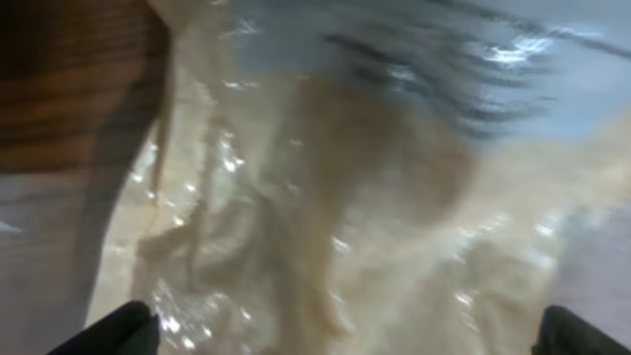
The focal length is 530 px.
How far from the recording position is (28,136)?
5.65 inches

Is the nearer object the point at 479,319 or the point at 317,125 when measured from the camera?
the point at 317,125

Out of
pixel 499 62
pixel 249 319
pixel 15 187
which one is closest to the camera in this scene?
pixel 499 62

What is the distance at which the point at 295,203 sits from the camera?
15.0cm

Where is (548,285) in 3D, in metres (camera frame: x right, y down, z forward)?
(0.072, 0.033, 0.162)

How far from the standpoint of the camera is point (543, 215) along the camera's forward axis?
147 mm

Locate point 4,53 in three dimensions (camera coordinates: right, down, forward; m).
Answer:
(-0.075, -0.030, 0.130)

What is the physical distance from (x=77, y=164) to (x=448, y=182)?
0.101 m

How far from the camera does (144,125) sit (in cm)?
13.9

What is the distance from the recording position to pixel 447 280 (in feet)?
0.539

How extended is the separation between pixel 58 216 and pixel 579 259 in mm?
154

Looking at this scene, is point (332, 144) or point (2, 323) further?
point (2, 323)

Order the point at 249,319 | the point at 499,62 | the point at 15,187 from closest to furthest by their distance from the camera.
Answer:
1. the point at 499,62
2. the point at 15,187
3. the point at 249,319

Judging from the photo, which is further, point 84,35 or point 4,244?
point 4,244

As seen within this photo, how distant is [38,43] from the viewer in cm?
12.8

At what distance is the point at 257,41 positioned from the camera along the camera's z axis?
124 mm

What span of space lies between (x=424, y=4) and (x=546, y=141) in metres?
0.050

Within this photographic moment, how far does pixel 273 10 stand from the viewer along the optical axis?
0.392 feet

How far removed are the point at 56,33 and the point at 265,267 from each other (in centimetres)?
8.6

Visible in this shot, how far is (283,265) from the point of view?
163 millimetres

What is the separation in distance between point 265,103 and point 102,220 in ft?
0.207

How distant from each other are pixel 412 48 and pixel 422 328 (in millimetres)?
95

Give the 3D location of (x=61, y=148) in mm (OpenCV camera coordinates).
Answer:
(-68, -8, 145)
